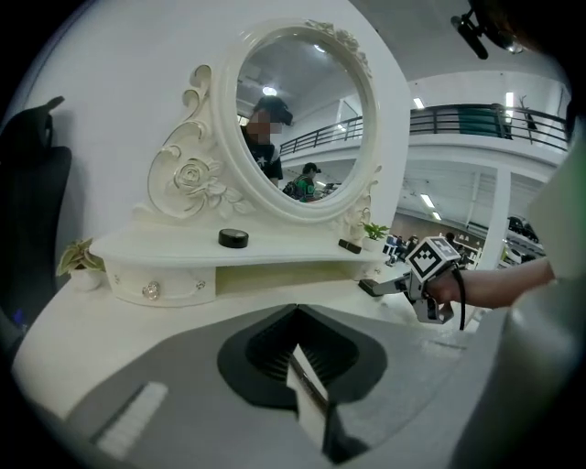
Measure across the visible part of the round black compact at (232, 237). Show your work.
Actual size ~ 4.7 cm
Endpoints: (218, 236), (247, 240)
Size in the image = sqrt((247 - 218)**2 + (240 - 236)**2) = 29 px
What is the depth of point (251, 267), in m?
0.33
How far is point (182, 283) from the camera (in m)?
0.15
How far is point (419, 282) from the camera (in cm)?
20.2
